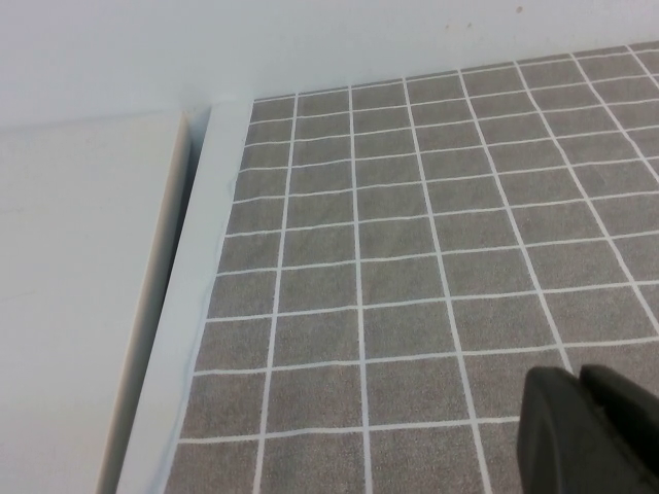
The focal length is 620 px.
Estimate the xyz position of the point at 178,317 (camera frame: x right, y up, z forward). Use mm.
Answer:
(-93, -40, 395)

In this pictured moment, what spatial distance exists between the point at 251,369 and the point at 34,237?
24.5 cm

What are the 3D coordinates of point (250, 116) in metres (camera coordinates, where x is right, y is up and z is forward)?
(-0.070, 0.130, 0.585)

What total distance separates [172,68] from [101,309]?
0.264m

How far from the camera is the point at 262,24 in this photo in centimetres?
55.0

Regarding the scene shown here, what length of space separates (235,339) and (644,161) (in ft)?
1.016

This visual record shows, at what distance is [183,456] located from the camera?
31.9 cm

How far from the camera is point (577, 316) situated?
34.7cm

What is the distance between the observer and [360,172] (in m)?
0.488

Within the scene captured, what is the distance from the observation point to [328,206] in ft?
1.510

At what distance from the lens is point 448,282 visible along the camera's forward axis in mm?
382

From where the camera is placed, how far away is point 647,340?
32.7 centimetres

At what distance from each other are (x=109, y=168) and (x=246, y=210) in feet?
0.533

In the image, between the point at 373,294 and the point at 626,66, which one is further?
the point at 626,66

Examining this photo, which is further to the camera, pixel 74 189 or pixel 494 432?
pixel 74 189

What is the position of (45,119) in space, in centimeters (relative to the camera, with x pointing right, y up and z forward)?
(-27.4, 13.3, 61.6)

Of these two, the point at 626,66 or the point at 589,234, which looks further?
the point at 626,66

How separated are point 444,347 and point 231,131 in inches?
12.48

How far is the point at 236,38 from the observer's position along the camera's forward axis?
22.00 inches

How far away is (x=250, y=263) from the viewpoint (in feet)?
1.391

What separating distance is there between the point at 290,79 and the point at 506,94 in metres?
0.196
